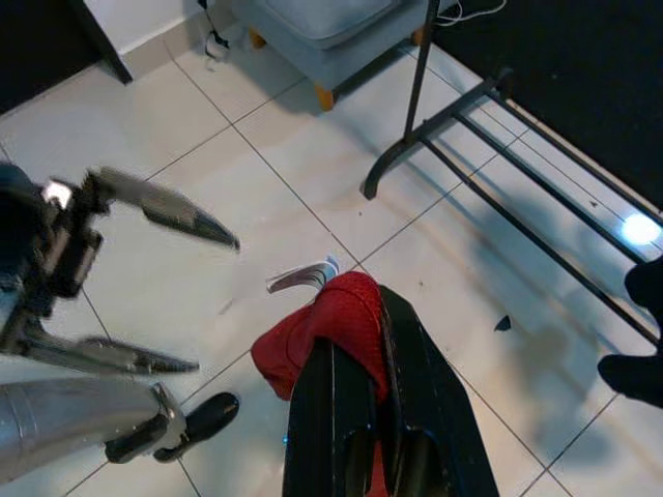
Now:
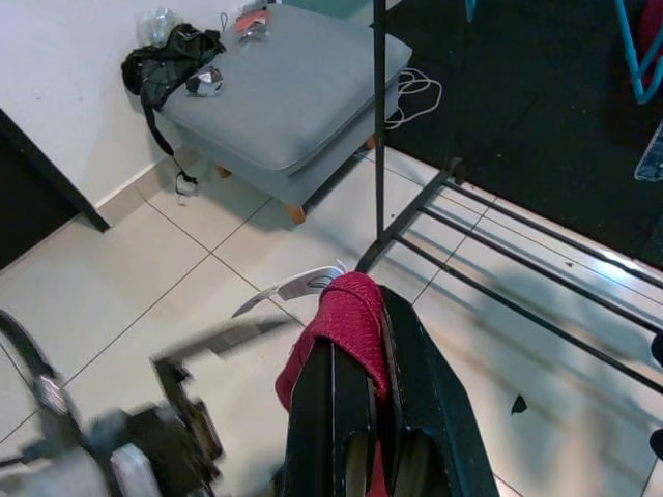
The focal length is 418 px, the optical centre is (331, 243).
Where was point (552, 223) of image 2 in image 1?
[589, 158]
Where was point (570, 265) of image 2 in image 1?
[594, 205]
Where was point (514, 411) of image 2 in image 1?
[497, 328]
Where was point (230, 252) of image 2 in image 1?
[251, 127]
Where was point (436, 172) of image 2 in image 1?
[479, 81]
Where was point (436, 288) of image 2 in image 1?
[452, 201]
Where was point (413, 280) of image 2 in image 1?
[431, 188]
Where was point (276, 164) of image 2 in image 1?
[313, 32]
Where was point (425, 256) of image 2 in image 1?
[449, 165]
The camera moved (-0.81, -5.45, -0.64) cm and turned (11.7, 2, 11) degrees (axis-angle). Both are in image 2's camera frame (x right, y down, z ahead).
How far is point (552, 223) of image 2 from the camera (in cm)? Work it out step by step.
Match in image 1: (589, 158)
Lens distortion: small
Without the rotation = (589, 158) rotated by (-11.7, -2, -11) degrees = (550, 201)
Shift in y = 201 - 223 = -22 px
Pixels from centre = 201 - 243 = -42 px
Depth = (focal length * move down - pixels from centre * move ahead) / shift = (418 * (-5.45) - (-42) * (-0.64)) / (-22) = (-2278.1 - 26.88) / (-22) = -2304.98 / (-22) = 104.8 cm
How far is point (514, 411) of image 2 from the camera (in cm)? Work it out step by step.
Match in image 1: (497, 328)
Lens distortion: small
Without the rotation = (497, 328) rotated by (-11.7, -2, -11) degrees = (511, 385)
Shift in y = 385 - 411 = -26 px
Pixels from centre = 385 - 243 = 142 px
Depth = (focal length * move down - pixels from centre * move ahead) / shift = (418 * (-5.45) - 142 * (-0.64)) / (-26) = (-2278.1 - (-90.88)) / (-26) = -2187.22 / (-26) = 84.1 cm
